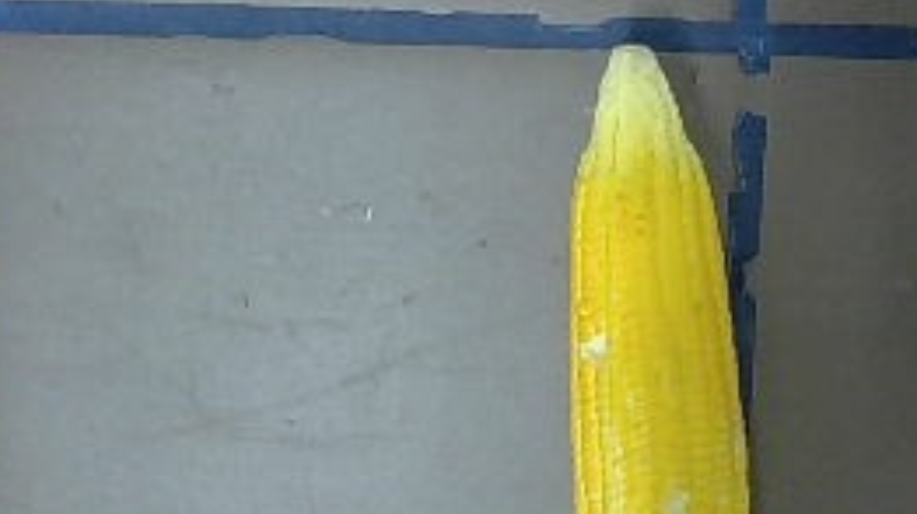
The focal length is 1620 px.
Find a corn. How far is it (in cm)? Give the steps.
Pixel: (659, 459)
Edge pixels: (571, 367), (731, 357)
Size in pixels = √((731 − 571)² + (367 − 357)²) = 160 px
True size ≈ 4.6 cm
Distance from the camera = focal length × true size / size in pixels = 1620 × 4.6 / 160 = 46.6 cm
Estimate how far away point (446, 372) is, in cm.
50.1
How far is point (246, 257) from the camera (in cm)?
49.5
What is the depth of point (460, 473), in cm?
50.7
